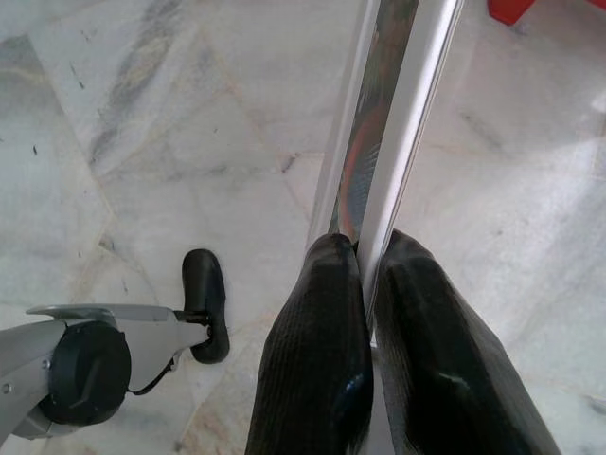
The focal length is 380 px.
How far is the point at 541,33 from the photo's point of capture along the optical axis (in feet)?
2.097

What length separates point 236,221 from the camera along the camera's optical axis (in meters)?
0.687

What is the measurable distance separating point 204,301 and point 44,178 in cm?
43.3

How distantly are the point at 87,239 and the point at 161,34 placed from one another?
424 millimetres

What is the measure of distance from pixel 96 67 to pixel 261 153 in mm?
394

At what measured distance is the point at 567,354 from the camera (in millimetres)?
598

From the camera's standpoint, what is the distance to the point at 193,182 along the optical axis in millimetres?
705

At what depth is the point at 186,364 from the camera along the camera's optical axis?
68.2 centimetres

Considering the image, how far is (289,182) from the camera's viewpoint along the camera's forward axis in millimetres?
673

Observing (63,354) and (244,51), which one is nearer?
(63,354)

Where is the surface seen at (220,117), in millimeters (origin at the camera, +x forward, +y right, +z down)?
(702, -148, -196)

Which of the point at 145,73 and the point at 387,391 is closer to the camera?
the point at 387,391

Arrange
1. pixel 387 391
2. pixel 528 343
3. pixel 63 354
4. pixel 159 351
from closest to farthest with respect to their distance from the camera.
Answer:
pixel 387 391 → pixel 63 354 → pixel 159 351 → pixel 528 343

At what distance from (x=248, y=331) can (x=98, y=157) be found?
0.447 meters

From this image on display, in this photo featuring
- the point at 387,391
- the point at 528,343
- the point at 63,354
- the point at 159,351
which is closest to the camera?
the point at 387,391

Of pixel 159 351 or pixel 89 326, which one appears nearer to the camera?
pixel 89 326

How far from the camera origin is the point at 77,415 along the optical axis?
308 millimetres

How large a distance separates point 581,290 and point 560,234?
94 millimetres

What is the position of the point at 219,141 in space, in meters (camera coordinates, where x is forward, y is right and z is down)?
(0.699, -0.149, -0.150)

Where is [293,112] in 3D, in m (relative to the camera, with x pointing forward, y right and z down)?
(0.678, -0.012, -0.198)

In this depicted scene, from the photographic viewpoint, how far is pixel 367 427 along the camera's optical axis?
6.3 centimetres

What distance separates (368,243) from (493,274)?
62.4cm

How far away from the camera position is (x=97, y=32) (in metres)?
0.764
